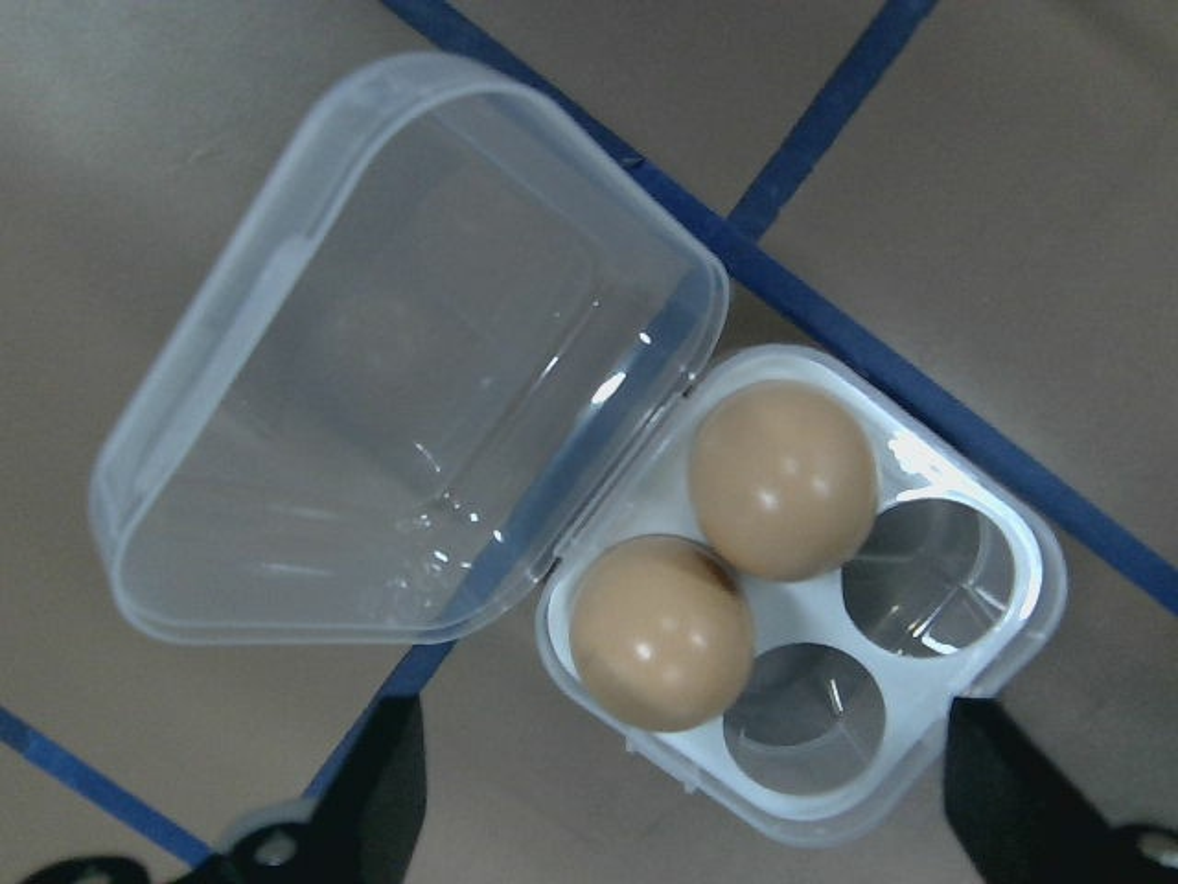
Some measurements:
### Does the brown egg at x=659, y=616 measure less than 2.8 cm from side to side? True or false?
False

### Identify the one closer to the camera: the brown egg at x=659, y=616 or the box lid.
The brown egg

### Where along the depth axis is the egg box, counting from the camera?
Approx. 22.8 cm

